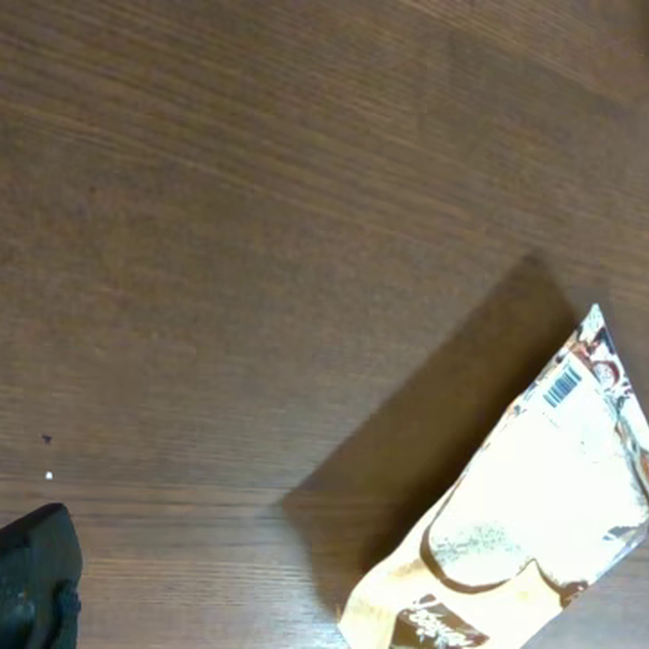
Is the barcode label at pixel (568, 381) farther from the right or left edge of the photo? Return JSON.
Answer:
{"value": "left"}
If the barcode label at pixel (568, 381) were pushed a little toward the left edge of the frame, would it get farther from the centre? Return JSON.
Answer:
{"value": "no"}
